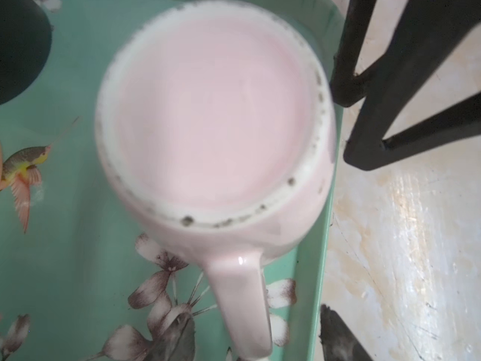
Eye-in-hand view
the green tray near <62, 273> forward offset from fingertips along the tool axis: 51 mm
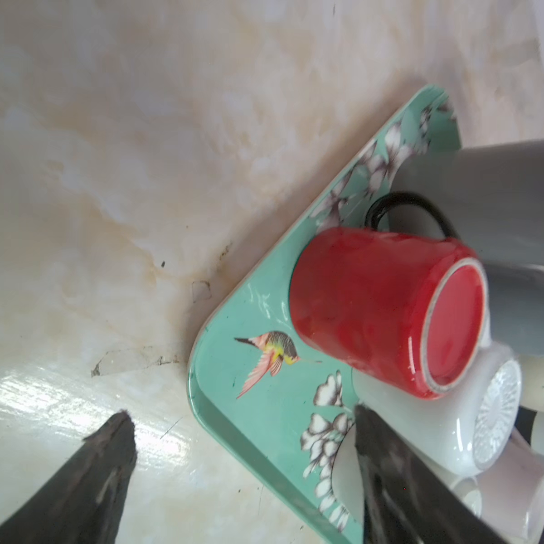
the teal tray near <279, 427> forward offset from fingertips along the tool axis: 89 mm
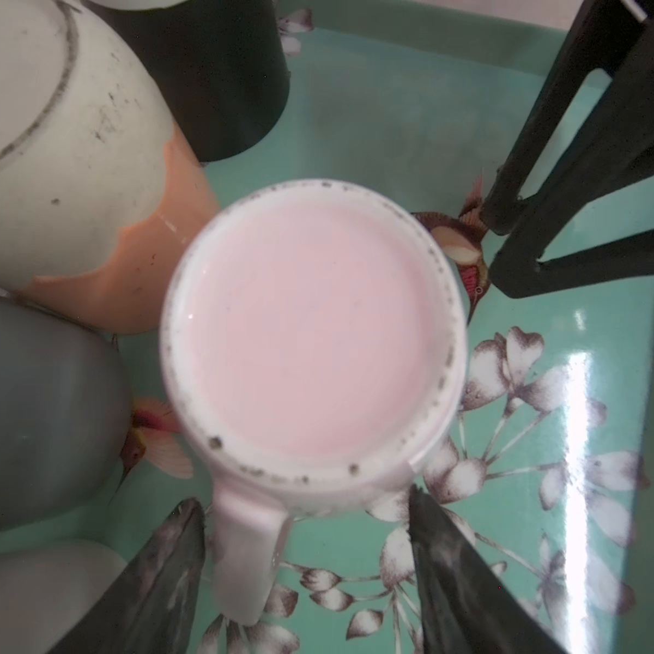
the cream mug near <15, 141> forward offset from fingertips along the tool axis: 36 mm
